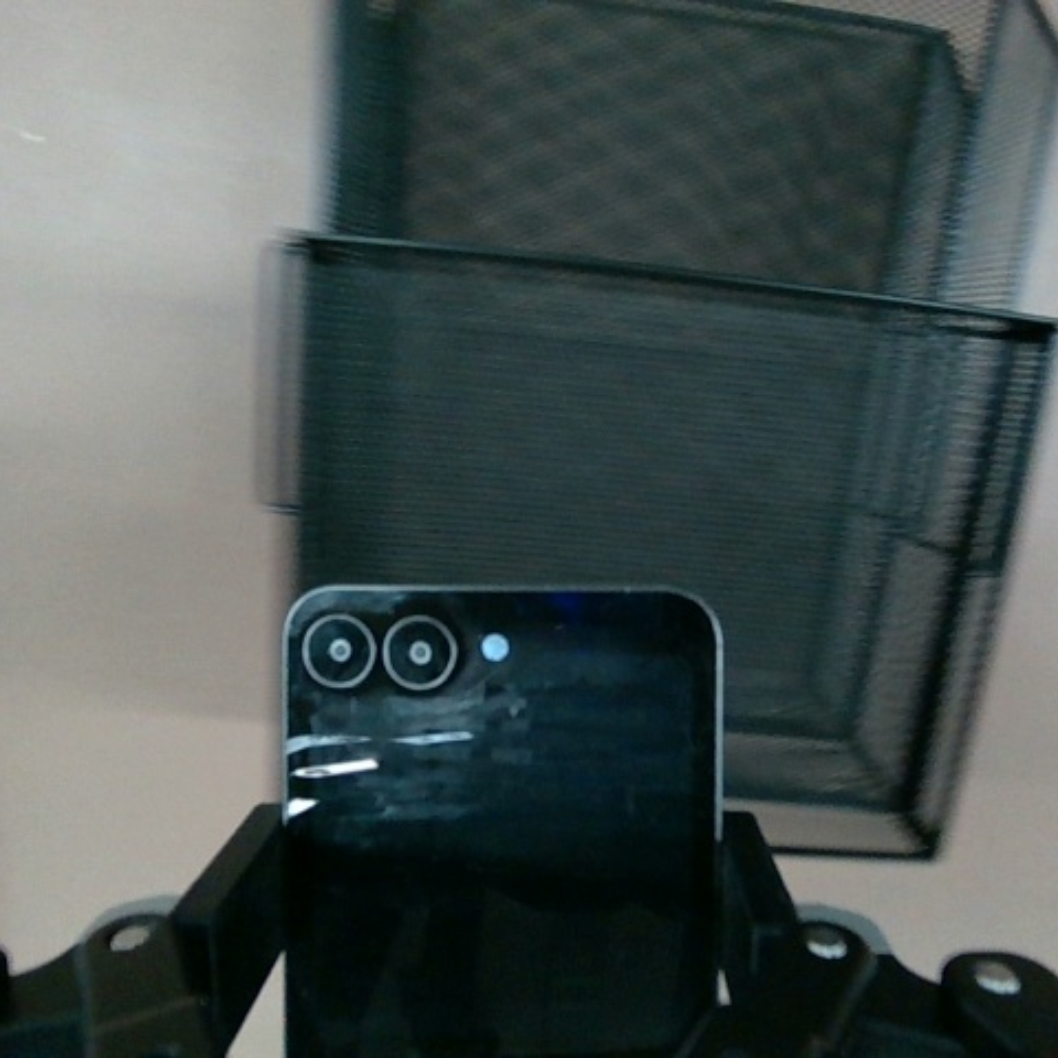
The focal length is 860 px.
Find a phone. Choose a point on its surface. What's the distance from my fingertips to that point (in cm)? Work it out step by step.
Where the fingertips would meet: at (511, 843), depth ≈ 16.4 cm
Phone: at (501, 754), depth ≈ 14.4 cm
Ahead = object depth − fingertip depth = 14.4 − 16.4 = -2.0 cm
Right of the fingertips ≈ 0.0 cm
Down from the fingertips ≈ -2.2 cm
Total distance = √(ahead² + right² + down²) = √((-2.0)² + 0.0² + (-2.2)²) = 3.0 cm
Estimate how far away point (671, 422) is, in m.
0.42
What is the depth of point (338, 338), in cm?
29.5
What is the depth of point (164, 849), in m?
0.47
